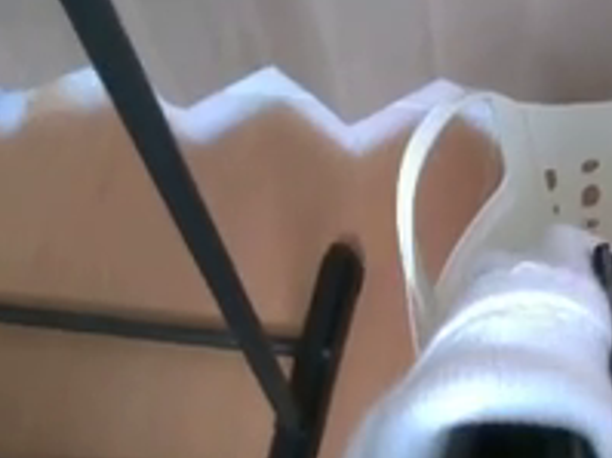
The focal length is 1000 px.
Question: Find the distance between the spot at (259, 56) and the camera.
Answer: 120.1 cm or so.

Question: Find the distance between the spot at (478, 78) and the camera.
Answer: 111.1 cm or so.

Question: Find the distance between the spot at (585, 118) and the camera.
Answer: 71.0 cm or so.

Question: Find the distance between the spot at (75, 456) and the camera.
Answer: 100.4 cm or so.

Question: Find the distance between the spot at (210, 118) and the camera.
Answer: 122.8 cm or so.

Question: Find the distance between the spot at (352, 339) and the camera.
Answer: 101.6 cm or so.

